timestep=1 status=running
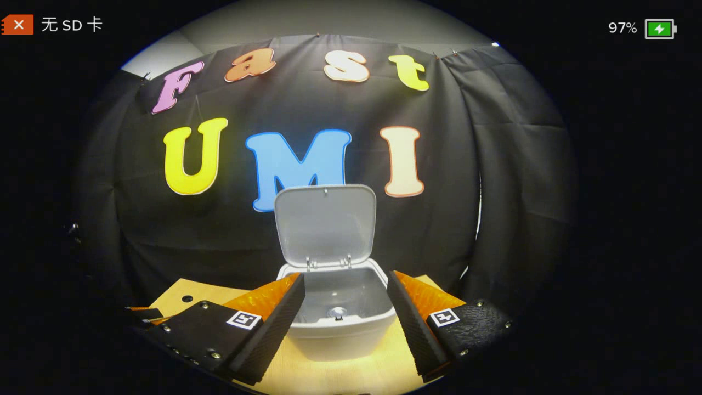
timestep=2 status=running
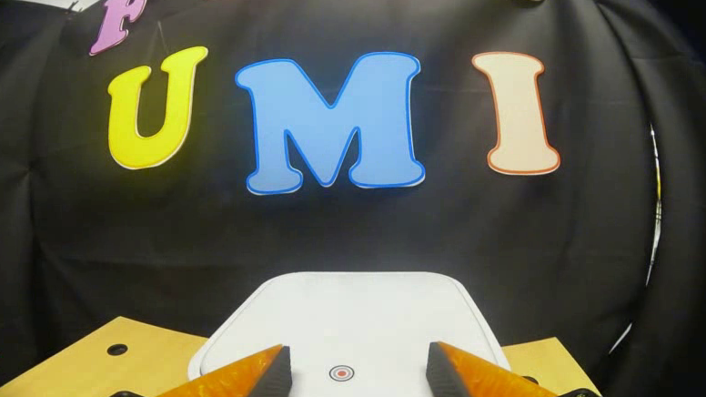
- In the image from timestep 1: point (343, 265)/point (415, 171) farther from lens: point (415, 171)
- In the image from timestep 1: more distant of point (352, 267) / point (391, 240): point (391, 240)
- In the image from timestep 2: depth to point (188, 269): 547 millimeters
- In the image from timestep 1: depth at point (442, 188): 672 millimeters
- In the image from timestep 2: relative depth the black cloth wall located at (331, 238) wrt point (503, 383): 461 millimeters
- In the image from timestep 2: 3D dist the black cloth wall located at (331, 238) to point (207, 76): 469 millimeters
